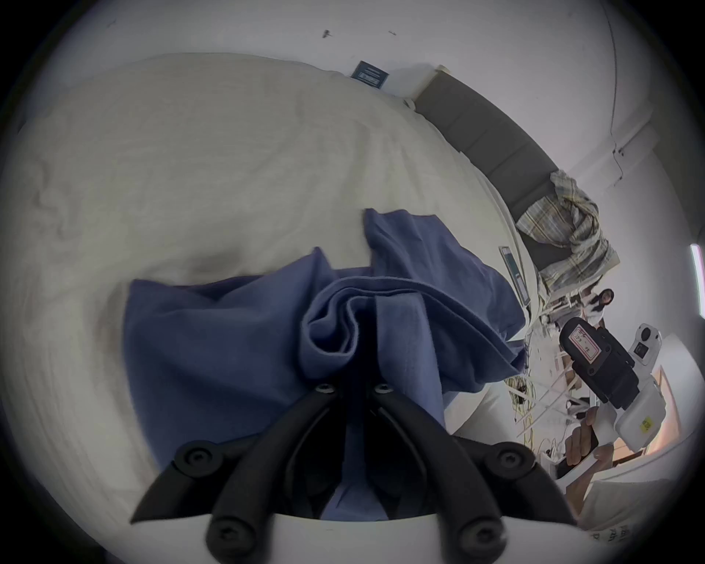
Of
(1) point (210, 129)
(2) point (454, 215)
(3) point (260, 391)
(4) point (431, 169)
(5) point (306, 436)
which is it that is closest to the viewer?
(5) point (306, 436)

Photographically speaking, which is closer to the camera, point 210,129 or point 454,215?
point 210,129

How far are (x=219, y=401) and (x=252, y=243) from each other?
0.112 meters

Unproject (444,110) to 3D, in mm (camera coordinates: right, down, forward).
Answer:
(422, -797, 692)

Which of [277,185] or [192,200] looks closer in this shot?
[192,200]

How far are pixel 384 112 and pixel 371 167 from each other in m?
0.402

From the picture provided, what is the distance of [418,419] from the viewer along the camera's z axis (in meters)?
0.063

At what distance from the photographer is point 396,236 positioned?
21.8 centimetres

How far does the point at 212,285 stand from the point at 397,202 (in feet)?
0.782

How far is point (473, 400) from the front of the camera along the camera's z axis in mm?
223

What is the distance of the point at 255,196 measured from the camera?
162mm

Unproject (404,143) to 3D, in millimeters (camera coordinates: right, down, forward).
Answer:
(116, -312, 395)

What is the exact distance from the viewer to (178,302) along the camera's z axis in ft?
0.322

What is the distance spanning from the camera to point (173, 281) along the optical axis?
4.16 inches

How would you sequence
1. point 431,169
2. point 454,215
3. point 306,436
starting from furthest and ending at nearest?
point 431,169, point 454,215, point 306,436

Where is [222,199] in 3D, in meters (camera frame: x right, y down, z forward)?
(-0.109, -0.069, 0.145)

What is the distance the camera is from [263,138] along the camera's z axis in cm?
19.5

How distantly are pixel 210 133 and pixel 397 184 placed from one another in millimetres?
261

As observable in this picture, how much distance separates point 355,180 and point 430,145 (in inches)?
17.56

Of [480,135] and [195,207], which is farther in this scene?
[480,135]

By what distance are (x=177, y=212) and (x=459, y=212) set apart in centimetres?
44.5

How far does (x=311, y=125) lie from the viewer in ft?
0.830

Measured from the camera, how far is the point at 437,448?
48 mm
